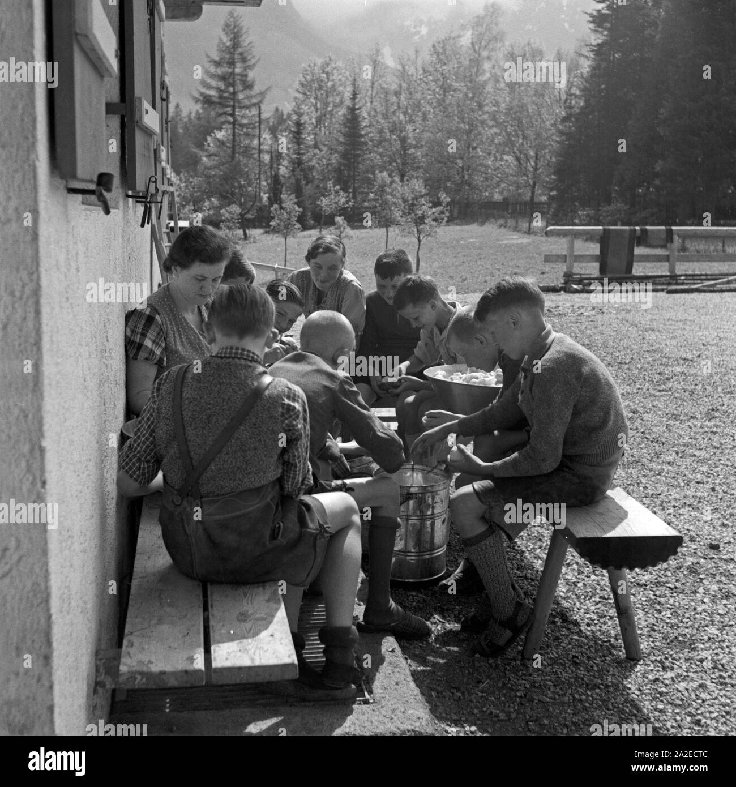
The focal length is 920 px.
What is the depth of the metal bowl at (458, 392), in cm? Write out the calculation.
Edge pixels: (423, 373), (502, 382)
True size ≈ 38.1 cm
Size in pixels = sqrt((502 - 423)^2 + (382 - 373)^2) = 80 px
Distance from the camera = focal length * true size / size in pixels = 920 * 38.1 / 80 = 438.1 cm
